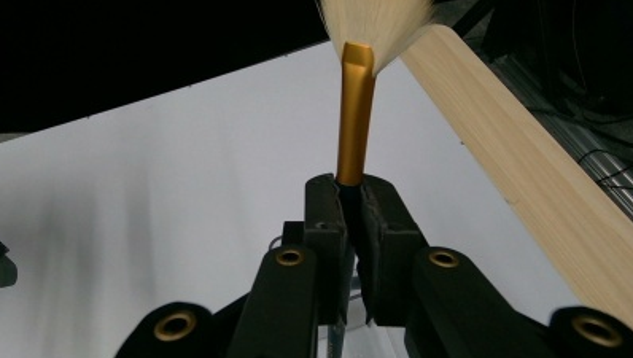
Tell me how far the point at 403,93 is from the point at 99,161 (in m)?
0.34

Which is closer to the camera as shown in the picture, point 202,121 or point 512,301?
point 512,301

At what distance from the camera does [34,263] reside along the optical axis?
1.019 feet

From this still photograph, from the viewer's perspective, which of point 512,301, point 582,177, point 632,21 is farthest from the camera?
point 632,21

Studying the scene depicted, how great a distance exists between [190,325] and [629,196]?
1.40 meters

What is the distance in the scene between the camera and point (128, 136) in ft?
1.25

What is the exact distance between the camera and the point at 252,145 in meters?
0.36

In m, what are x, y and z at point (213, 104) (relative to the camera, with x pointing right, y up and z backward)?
(-0.118, 0.086, -0.394)

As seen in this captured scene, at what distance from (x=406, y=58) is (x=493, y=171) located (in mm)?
184

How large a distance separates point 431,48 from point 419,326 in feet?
1.45

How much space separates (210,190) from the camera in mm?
336

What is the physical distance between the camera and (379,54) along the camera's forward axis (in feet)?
0.27

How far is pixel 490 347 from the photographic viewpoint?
0.05m

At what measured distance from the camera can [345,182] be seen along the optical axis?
10.0 centimetres

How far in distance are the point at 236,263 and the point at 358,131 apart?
0.24 metres

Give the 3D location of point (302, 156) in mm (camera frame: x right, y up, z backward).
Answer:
(-14, 22, -346)

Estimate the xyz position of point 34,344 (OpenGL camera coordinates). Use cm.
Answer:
(-22.8, -13.4, -27.5)

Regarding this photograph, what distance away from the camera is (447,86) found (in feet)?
1.34

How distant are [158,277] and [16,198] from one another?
0.19m

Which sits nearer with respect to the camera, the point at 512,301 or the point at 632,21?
the point at 512,301

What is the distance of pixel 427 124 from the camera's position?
35.4 centimetres

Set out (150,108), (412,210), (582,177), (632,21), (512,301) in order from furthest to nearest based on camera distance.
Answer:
(632,21) > (150,108) > (582,177) > (412,210) > (512,301)
